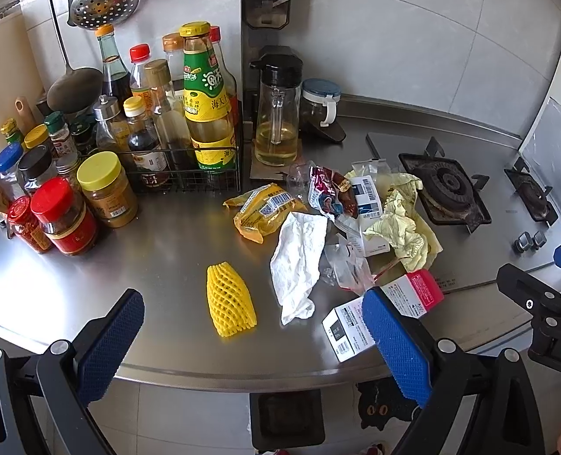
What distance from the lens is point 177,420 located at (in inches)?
31.58

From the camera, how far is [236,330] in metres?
0.298

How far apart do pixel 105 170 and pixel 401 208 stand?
406 mm

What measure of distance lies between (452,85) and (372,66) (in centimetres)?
26.4

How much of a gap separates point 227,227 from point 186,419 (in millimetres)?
910

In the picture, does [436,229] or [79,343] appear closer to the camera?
[79,343]

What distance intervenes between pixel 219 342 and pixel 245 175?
0.288m

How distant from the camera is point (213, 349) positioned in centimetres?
29.2

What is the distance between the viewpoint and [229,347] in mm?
296

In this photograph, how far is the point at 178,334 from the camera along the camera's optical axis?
0.297m

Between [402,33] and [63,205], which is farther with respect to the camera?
[402,33]

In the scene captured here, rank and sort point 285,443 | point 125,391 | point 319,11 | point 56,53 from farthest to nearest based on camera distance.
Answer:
point 125,391 → point 285,443 → point 319,11 → point 56,53

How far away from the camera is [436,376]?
6.4cm

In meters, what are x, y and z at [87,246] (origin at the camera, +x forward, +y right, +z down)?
(0.333, -0.292, 0.033)

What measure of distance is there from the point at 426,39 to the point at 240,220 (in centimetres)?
61.8

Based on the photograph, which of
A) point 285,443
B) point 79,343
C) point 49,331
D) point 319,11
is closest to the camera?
point 79,343

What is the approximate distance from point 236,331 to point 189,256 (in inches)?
5.17

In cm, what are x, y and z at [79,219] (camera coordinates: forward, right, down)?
(30.0, -28.1, -0.7)

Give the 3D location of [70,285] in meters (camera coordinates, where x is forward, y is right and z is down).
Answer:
(0.307, -0.312, 0.093)

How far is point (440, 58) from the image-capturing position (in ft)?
1.641

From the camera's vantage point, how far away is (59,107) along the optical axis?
321 mm

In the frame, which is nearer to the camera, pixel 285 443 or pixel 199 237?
pixel 199 237

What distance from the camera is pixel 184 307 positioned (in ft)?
1.045
